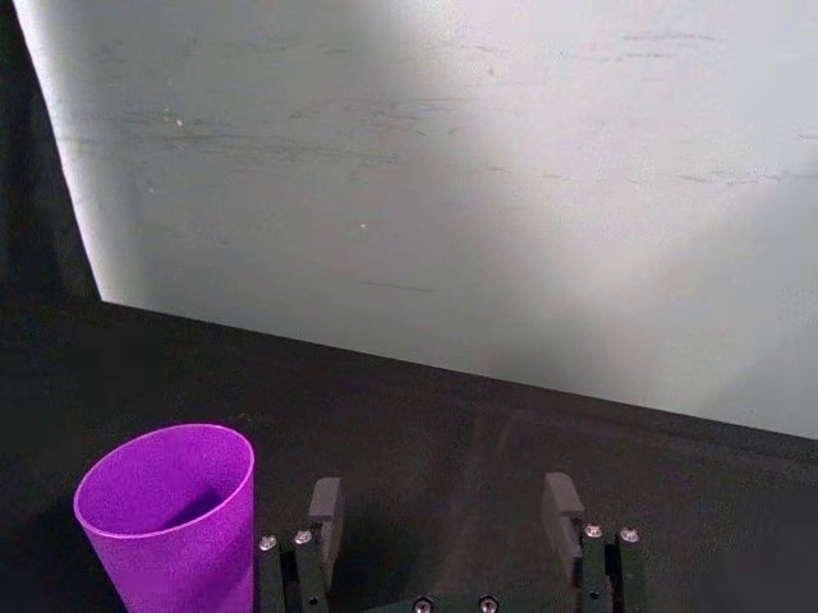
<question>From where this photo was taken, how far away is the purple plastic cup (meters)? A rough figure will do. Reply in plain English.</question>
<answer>Estimated at 0.23 metres.</answer>
